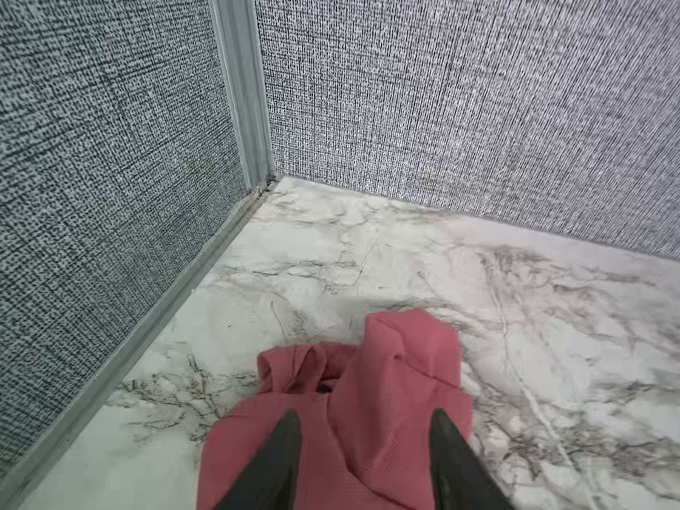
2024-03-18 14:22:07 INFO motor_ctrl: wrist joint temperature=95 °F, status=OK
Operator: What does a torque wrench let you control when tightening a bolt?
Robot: It lets you control how much turning force is applied to the bolt.
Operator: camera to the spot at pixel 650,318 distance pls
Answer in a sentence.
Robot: It's roughly 32.3 cm from the lens.
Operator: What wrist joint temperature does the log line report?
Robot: 95 °F
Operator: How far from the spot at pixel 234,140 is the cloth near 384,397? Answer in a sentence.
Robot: The distance is about 43.9 cm.
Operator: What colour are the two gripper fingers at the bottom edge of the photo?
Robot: Dark grey or black
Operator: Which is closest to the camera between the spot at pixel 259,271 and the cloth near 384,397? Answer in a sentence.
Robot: The cloth near 384,397 is nearer.
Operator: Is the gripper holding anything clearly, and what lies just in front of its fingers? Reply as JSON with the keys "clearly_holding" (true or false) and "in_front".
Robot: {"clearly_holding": false, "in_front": "crumpled reddish-pink cloth"}
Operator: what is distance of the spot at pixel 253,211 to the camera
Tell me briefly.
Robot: Approximately 43.0 cm.
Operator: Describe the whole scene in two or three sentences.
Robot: A crumpled reddish-pink cloth lies on a white surface with grey marble-like veins. Speckled grey panels stand along the left and back, meeting at a grey corner post. Two dark gripper fingers reach in from the bottom edge.
